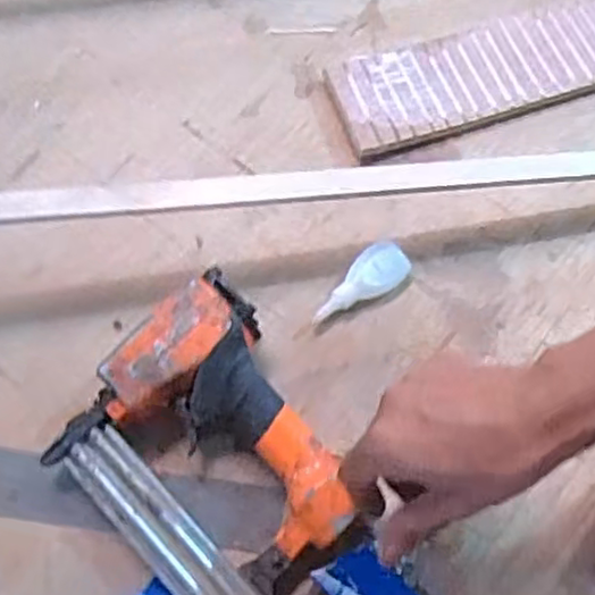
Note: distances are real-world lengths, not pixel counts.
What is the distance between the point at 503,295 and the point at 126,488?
31.1 cm

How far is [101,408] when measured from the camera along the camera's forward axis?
51.6 cm

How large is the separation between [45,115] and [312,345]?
29.2 cm

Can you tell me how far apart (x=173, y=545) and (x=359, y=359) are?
0.186 m

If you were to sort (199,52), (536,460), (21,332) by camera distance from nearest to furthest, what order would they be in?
(536,460)
(21,332)
(199,52)

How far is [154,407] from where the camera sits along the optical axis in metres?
0.507

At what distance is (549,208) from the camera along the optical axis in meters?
0.616

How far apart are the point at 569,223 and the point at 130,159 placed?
358mm

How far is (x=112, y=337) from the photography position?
57.1 centimetres

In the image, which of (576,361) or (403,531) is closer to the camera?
(576,361)

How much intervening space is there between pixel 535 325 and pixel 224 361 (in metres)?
0.239

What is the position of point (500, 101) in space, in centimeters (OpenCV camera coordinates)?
(16.9, -16.4, 64.4)

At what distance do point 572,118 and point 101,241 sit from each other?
1.297 ft

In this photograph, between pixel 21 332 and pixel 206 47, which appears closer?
pixel 21 332

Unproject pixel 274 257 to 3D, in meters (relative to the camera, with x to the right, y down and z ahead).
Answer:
(-0.018, -0.032, 0.605)

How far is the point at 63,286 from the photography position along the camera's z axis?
0.579 m

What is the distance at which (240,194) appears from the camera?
1.748 ft

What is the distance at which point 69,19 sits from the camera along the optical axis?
662mm

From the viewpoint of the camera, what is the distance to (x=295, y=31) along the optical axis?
0.673m

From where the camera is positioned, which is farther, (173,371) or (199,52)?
(199,52)

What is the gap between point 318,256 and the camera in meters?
0.603

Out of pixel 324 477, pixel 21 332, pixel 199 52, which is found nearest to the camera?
pixel 324 477

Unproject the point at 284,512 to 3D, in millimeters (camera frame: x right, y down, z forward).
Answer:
(-9, 141, 502)
